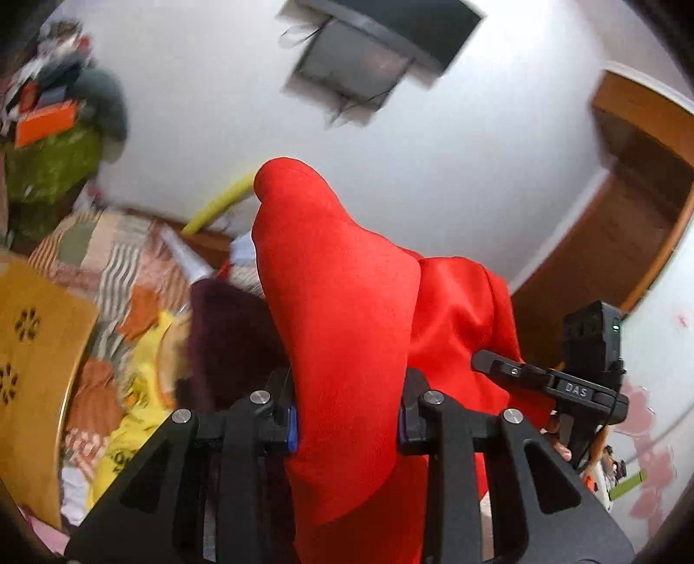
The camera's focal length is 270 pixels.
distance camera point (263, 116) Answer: Estimated at 89.5 cm.
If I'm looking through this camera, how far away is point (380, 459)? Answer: That's 7.6 cm.
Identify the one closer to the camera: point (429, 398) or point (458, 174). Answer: Point (429, 398) is closer to the camera.
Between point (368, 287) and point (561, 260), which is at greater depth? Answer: Point (561, 260) sits farther back.
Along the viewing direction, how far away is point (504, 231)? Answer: Depth: 160.1 cm.
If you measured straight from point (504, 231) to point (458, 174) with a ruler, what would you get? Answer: roughly 65.1 cm
